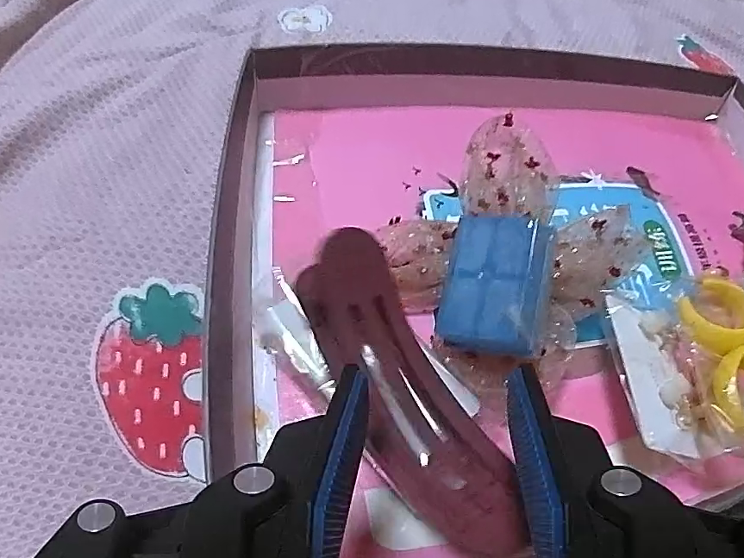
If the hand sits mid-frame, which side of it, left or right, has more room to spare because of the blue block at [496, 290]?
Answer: Left.
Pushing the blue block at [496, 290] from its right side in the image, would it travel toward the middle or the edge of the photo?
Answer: The middle.
